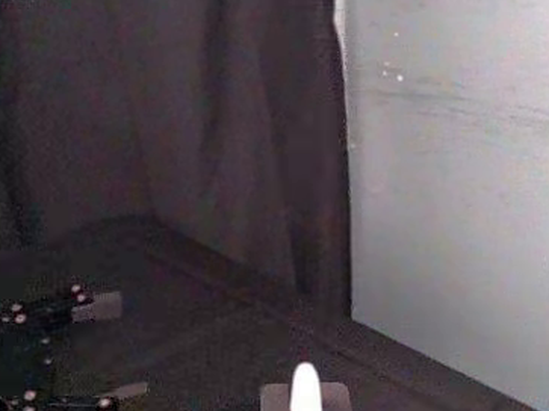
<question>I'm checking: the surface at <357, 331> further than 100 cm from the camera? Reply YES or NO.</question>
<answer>NO</answer>
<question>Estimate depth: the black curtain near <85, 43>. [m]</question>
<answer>0.767 m</answer>
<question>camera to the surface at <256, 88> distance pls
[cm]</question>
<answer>88.2 cm</answer>
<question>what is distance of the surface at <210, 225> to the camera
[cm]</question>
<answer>94.4 cm</answer>
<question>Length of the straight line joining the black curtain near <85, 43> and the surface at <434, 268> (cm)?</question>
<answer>58.7 cm</answer>
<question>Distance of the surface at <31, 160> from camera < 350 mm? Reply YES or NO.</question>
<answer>NO</answer>
